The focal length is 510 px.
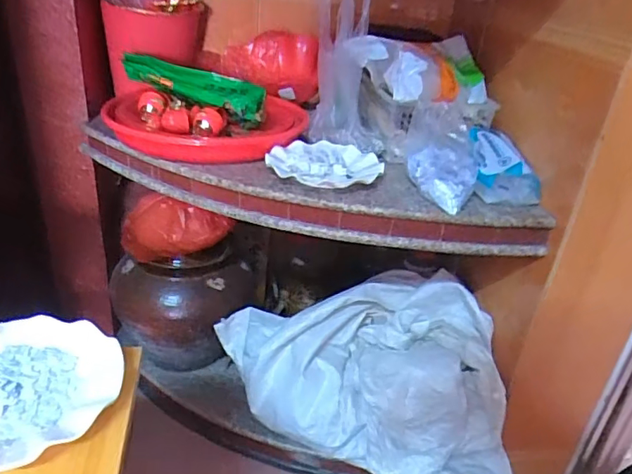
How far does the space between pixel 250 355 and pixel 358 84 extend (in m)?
0.535

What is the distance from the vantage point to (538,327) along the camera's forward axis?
2.684ft

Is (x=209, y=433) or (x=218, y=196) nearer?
(x=218, y=196)

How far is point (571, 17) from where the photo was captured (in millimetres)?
725

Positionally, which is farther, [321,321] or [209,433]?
[209,433]

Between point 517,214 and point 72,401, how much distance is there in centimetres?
62.5

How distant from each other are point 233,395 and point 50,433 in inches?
26.26

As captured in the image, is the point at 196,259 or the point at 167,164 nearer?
the point at 167,164

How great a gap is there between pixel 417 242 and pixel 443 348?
26.4 centimetres

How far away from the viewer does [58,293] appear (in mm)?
1226

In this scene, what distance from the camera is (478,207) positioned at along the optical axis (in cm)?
75.8

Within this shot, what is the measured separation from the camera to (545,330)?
0.823 metres

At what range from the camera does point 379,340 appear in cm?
100.1

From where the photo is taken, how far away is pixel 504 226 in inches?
29.69

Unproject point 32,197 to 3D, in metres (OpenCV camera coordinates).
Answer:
(-0.595, -0.082, 1.081)

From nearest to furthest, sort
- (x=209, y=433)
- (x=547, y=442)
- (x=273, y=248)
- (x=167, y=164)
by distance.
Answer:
(x=167, y=164)
(x=547, y=442)
(x=209, y=433)
(x=273, y=248)

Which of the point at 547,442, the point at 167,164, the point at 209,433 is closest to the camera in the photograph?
the point at 167,164

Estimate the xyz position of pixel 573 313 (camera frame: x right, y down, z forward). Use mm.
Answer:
(405, 120, 811)

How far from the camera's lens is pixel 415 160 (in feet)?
2.634

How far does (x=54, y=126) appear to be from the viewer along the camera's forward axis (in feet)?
3.285

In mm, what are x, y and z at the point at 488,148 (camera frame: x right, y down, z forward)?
(280, -143, 836)

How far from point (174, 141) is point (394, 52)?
37.6 centimetres

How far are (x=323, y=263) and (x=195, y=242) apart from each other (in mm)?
421
